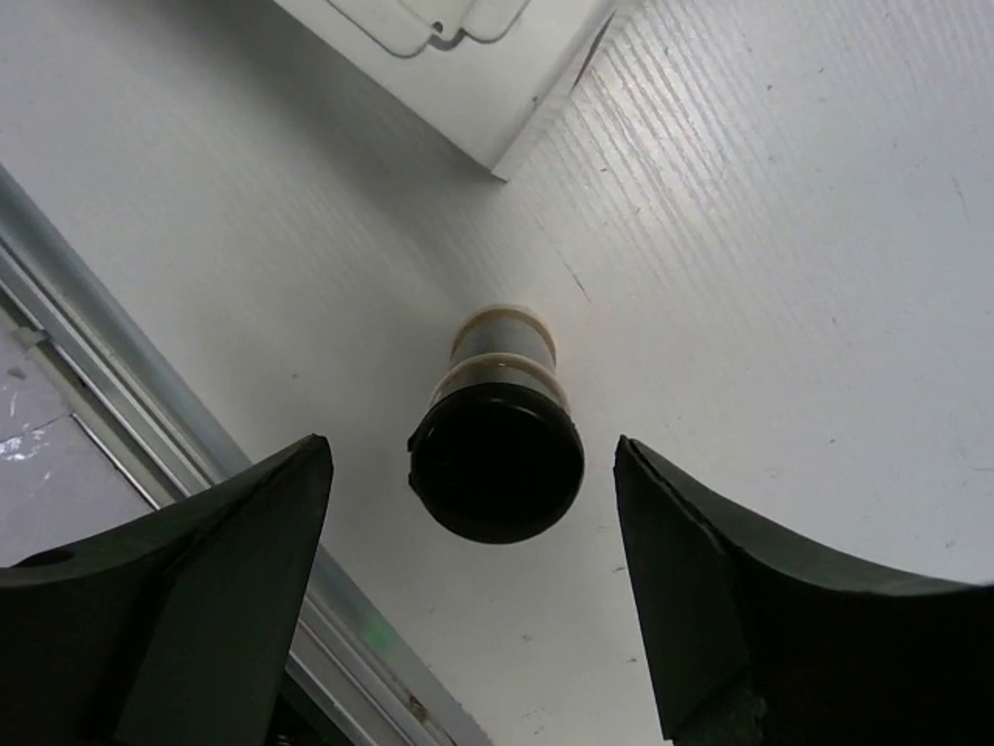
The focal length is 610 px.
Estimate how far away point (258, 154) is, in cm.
22.0
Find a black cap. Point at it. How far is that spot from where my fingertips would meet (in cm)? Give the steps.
Where the fingertips would meet: pixel (471, 449), depth ≈ 14.9 cm
Black cap: pixel (494, 449), depth ≈ 13.9 cm
Ahead = object depth - fingertip depth = 13.9 - 14.9 = -1.0 cm
Right of the fingertips ≈ 0.6 cm
Down from the fingertips ≈ -0.1 cm
Straight-line distance = sqrt(ahead^2 + right^2 + down^2) = sqrt((-1.0)^2 + 0.6^2 + (-0.1)^2) = 1.2 cm
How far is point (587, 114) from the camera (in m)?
0.212
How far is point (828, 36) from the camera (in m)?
0.202
